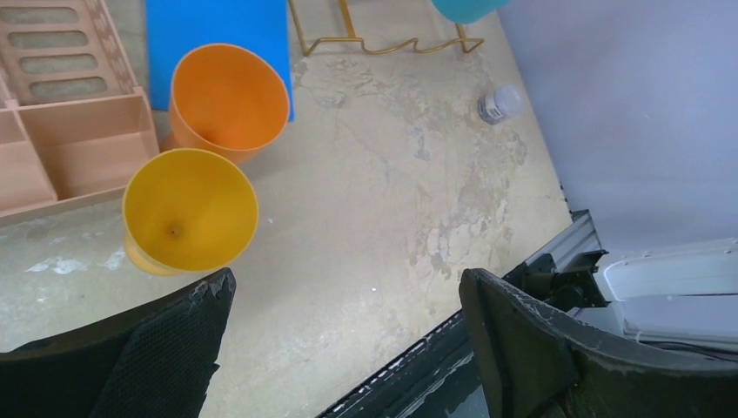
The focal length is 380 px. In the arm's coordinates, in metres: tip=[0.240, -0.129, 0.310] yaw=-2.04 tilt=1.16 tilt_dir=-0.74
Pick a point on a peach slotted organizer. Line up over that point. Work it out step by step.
Peach slotted organizer: at (77, 137)
Where the gripper would land: (215, 295)
Gap right in the picture ≈ -0.137 m
Gap up in the picture ≈ 0.138 m
Picture right, in the arm's axes = (cos(yaw), sin(yaw)) = (cos(-2.04), sin(-2.04)) = (-0.452, -0.892)
Picture up, in the arm's axes = (-sin(yaw), cos(yaw)) = (0.892, -0.452)
Move = gap right × picture right + gap up × picture up = -0.137 × (-0.452, -0.892) + 0.138 × (0.892, -0.452) = (0.185, 0.060) m
New position = tip + move = (0.240, -0.129) + (0.185, 0.060) = (0.425, -0.069) m
Length of the move = √(0.185² + 0.060²) = 0.194 m
Lined up already (within 0.02 m)? 0.194 ≥ 0.02, so no
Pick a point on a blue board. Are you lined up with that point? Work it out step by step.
Blue board: at (188, 23)
Where the gripper would land: (215, 295)
Gap right in the picture ≈ -0.064 m
Gap up in the picture ≈ 0.296 m
Picture right, in the arm's axes = (cos(yaw), sin(yaw)) = (cos(-2.04), sin(-2.04)) = (-0.452, -0.892)
Picture up, in the arm's axes = (-sin(yaw), cos(yaw)) = (0.892, -0.452)
Move = gap right × picture right + gap up × picture up = -0.064 × (-0.452, -0.892) + 0.296 × (0.892, -0.452) = (0.293, -0.077) m
New position = tip + move = (0.240, -0.129) + (0.293, -0.077) = (0.533, -0.206) m
Length of the move = √(0.293² + (-0.077)²) = 0.303 m
Lined up (within 0.02 m)? 0.303 ≥ 0.02, so no
